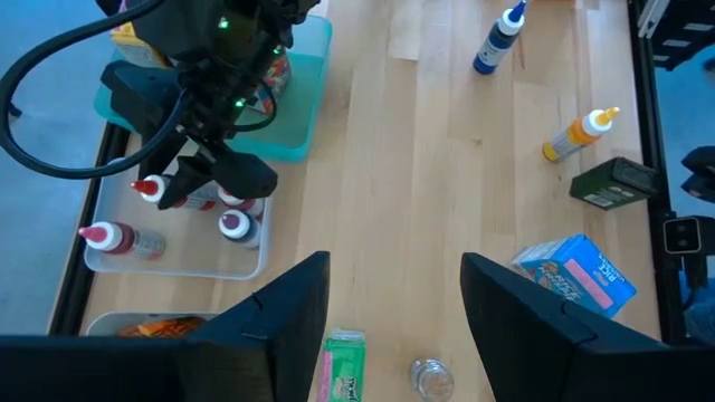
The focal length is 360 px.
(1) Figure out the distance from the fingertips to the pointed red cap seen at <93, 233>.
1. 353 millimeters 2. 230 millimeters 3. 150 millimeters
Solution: 1
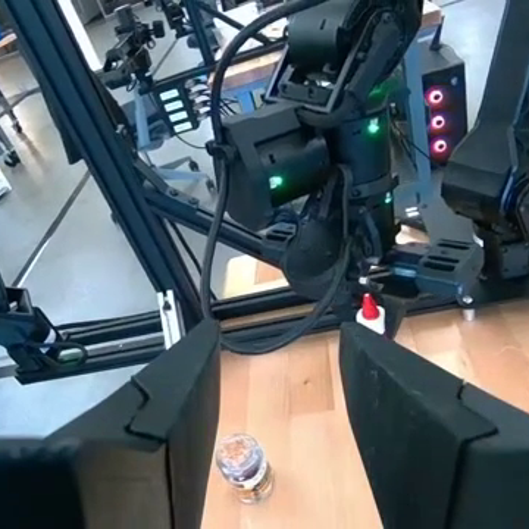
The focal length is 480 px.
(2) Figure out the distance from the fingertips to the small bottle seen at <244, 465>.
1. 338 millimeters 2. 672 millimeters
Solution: 1
